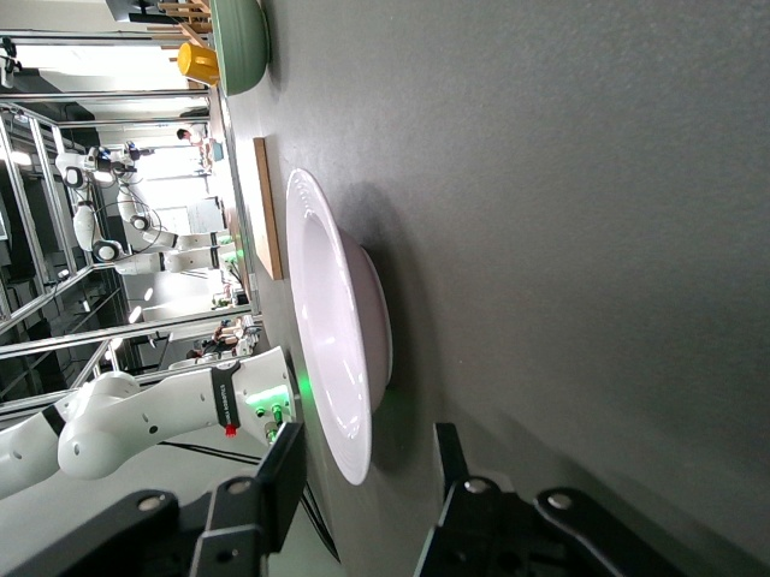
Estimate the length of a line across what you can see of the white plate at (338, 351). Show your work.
Real size ≈ 15.4 cm
Edge pixels: (313, 179), (370, 453)
Size in the image = √((370 − 313)² + (453 − 179)²) = 280 px
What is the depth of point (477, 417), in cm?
20.1
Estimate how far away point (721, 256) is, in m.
0.092
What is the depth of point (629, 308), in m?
0.115
